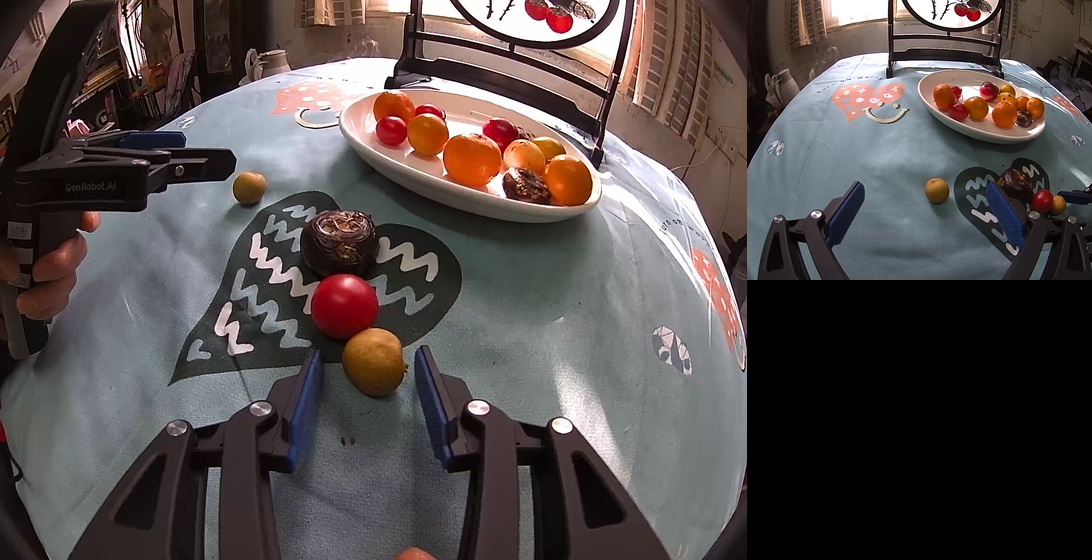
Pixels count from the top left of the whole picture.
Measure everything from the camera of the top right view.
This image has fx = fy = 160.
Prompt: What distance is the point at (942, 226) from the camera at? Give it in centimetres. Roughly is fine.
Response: 14

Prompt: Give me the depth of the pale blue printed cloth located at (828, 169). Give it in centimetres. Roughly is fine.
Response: 17

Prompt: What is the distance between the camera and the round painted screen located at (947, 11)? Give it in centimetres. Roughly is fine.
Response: 33

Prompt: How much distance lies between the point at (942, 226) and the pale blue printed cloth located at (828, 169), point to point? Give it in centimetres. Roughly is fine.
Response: 15

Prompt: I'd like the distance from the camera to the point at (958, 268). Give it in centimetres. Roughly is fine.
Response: 10

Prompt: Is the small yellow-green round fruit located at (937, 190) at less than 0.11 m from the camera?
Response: no

